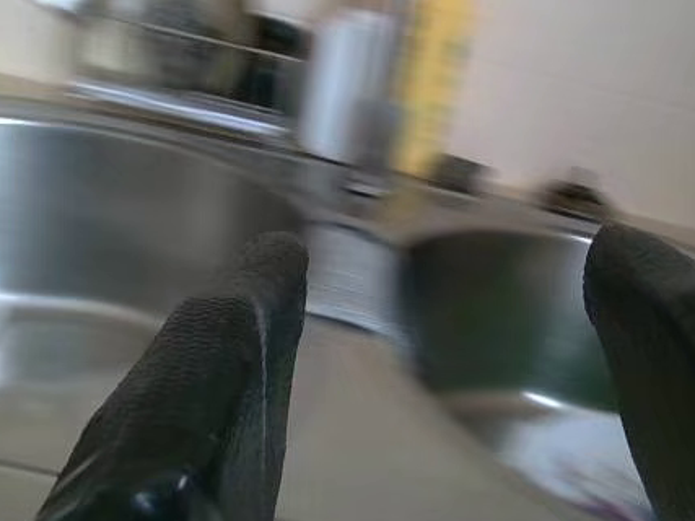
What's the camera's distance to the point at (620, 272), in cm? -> 8.7 cm
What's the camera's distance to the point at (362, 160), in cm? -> 51.7 cm
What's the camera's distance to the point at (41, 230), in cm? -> 56.2 cm
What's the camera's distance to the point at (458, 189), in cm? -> 59.9 cm
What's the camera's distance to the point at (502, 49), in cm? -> 59.1 cm
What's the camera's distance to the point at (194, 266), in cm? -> 55.9 cm
